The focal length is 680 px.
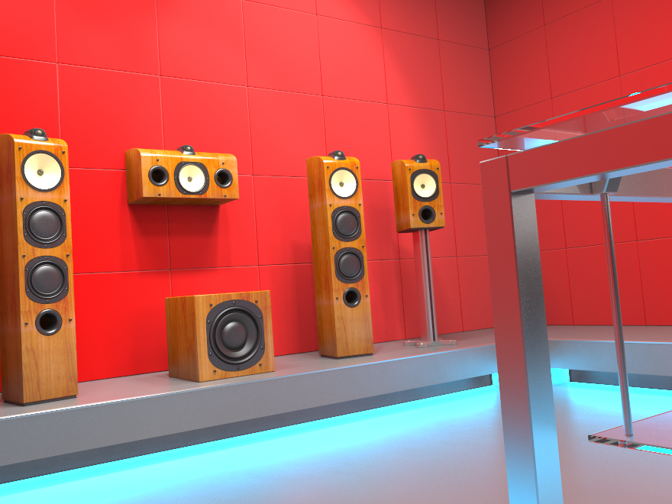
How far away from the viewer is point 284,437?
2.82 metres

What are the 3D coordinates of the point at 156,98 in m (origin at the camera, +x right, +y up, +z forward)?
(-0.92, 0.79, 3.45)

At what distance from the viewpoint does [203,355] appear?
9.27 feet

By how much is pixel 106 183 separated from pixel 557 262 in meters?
2.87

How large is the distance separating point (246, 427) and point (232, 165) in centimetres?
129

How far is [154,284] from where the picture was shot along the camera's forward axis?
3.36m

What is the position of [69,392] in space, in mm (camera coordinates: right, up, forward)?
(-1014, -536, 2592)

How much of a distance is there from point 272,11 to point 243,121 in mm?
701

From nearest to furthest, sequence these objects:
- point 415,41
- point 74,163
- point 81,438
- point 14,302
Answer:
point 81,438 < point 14,302 < point 74,163 < point 415,41

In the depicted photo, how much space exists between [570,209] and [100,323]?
2949mm

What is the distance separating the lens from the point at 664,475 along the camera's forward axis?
195 cm

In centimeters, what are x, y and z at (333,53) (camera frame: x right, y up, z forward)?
(-2, 121, 411)

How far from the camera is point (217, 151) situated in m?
3.61

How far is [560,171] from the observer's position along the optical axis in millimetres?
405

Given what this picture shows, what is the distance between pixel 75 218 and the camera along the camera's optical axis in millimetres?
3173

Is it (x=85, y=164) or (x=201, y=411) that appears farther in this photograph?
(x=85, y=164)

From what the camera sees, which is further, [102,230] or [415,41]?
[415,41]

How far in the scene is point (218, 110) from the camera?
3.64 meters

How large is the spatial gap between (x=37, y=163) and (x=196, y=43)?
1332 millimetres

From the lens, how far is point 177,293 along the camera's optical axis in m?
3.42

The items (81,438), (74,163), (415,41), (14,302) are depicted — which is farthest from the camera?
(415,41)

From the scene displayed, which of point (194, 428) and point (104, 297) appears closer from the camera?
point (194, 428)

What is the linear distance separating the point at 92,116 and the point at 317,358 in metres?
1.62
